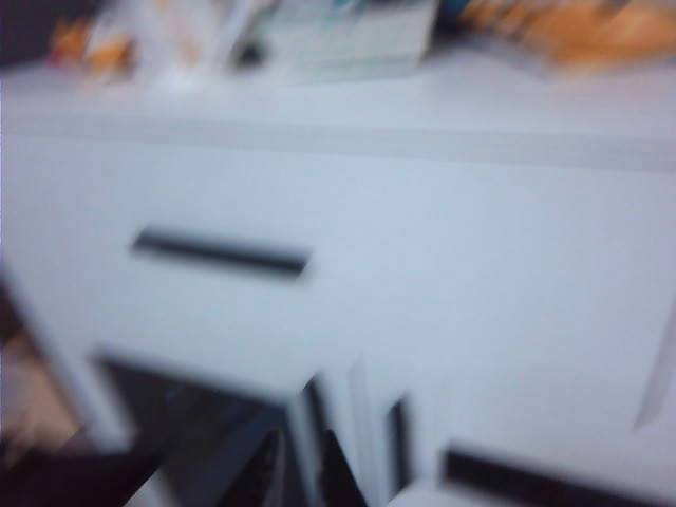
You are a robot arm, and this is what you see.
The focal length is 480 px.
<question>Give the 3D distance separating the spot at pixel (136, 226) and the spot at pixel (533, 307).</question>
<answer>About 12 inches, straight-line.</answer>
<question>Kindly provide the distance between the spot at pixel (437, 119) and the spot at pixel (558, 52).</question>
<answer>Just about 4 inches.</answer>
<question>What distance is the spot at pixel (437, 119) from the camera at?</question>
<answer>10 inches or so.</answer>
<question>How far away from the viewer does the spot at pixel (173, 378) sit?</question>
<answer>It's about 20 inches away.</answer>
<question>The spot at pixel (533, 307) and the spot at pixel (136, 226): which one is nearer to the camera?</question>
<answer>The spot at pixel (533, 307) is closer to the camera.</answer>
